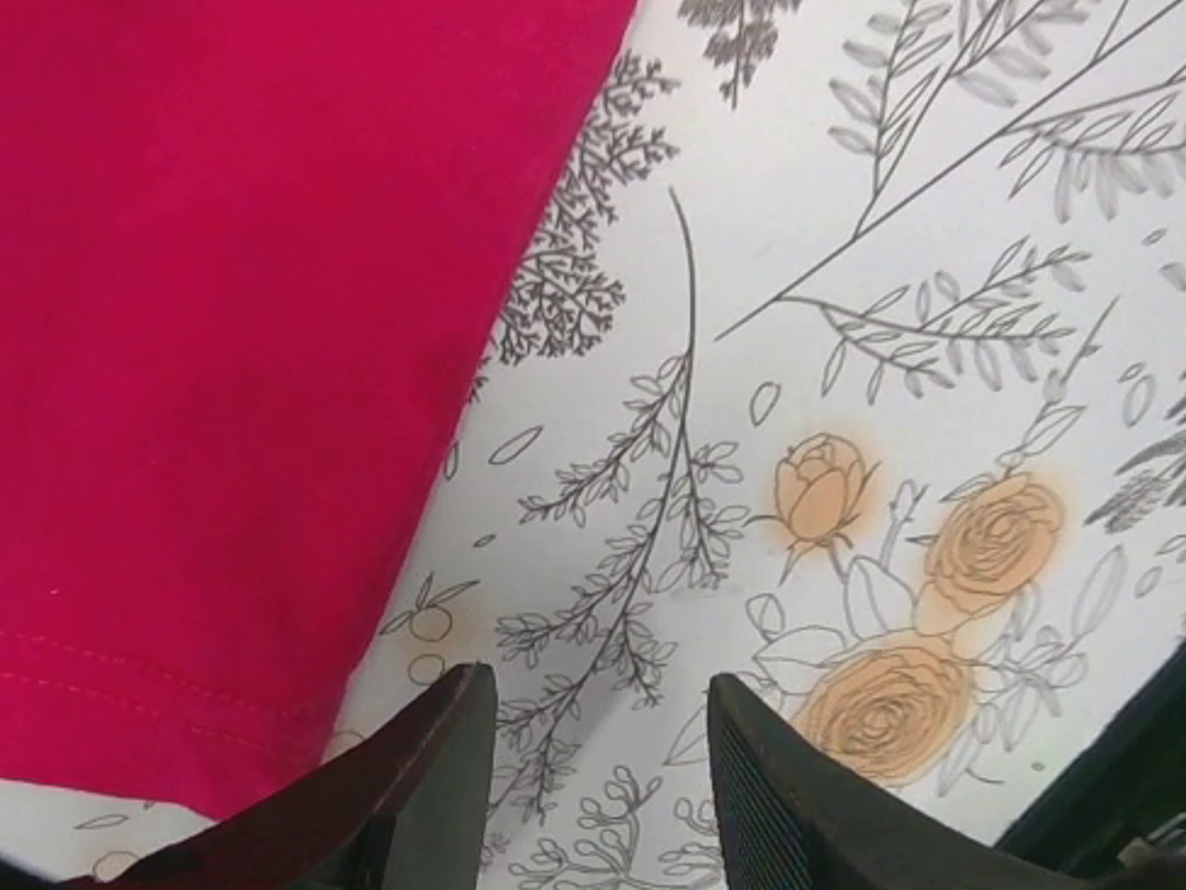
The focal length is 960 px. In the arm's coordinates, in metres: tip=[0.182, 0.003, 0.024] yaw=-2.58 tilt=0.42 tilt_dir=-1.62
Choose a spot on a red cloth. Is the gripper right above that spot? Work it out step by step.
Red cloth: at (188, 237)
Going straight down, the gripper lands at: (573, 635)
Offset right in the picture ~ -0.047 m
Offset up in the picture ~ 0.068 m
Picture right, in the arm's axes = (cos(yaw), sin(yaw)) = (cos(-2.58), sin(-2.58)) = (-0.846, -0.533)
Picture up, in the arm's axes = (-sin(yaw), cos(yaw)) = (0.533, -0.846)
Move = offset right * picture right + offset up * picture up = -0.047 * (-0.846, -0.533) + 0.068 * (0.533, -0.846) = (0.076, -0.032) m
Target = tip + move = (0.182, 0.003) + (0.076, -0.032) = (0.258, -0.029) m
Distance to move = sqrt(0.076**2 + (-0.032)**2) = 0.082 m
Lined up (within 0.02 m)? 0.082 >= 0.02, so no
